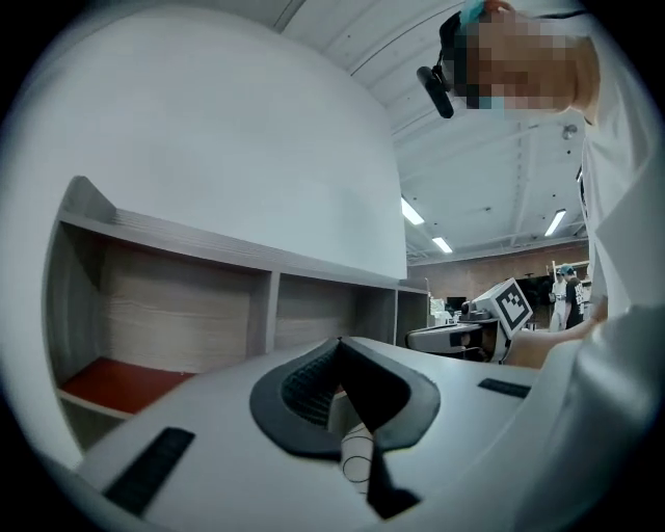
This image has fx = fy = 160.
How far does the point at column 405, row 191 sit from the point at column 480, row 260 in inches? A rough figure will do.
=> 98
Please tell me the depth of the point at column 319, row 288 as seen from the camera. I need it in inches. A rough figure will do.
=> 15
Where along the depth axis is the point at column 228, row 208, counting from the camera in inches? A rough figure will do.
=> 10
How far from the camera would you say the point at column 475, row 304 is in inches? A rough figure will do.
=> 8
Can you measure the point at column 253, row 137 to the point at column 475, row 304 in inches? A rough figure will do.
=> 23
